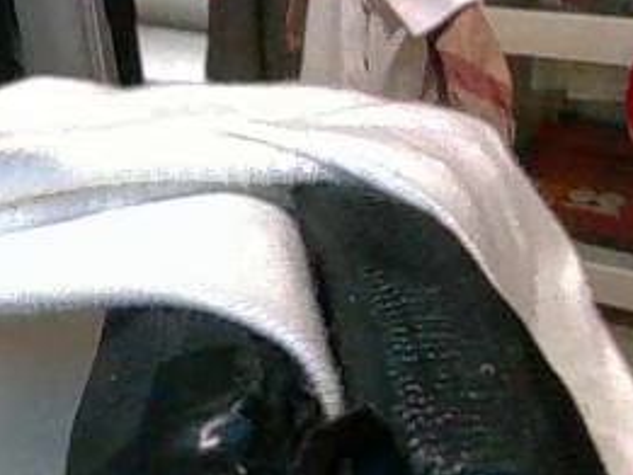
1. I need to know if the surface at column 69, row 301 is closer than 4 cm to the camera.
No
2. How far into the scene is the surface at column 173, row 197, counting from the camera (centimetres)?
Around 8.5 cm
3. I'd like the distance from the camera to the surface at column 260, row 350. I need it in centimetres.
Around 6.5 cm
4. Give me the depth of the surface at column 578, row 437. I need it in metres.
Around 0.064 m
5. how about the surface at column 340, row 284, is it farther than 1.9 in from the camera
Yes
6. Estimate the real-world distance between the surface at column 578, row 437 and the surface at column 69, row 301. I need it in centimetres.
Around 3.7 cm
